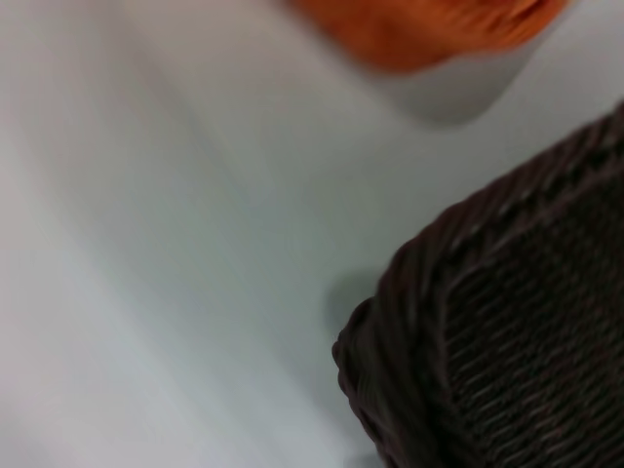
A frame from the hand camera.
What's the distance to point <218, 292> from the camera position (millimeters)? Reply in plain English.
About 267 millimetres.
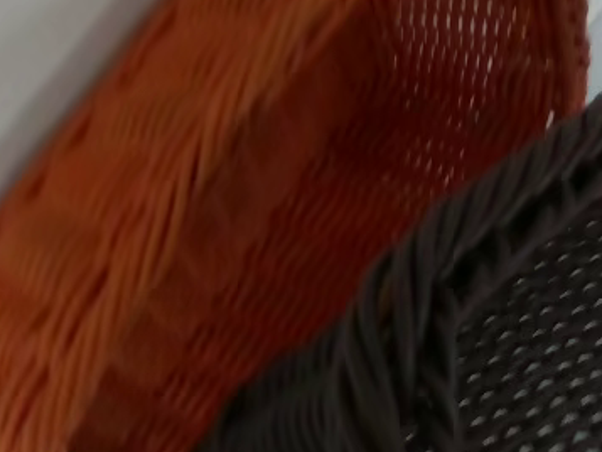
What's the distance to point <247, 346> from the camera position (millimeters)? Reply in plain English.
About 441 millimetres.
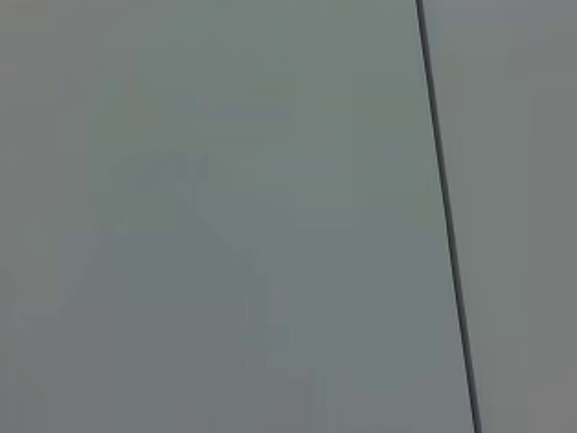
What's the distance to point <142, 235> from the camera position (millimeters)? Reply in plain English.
About 437 millimetres.
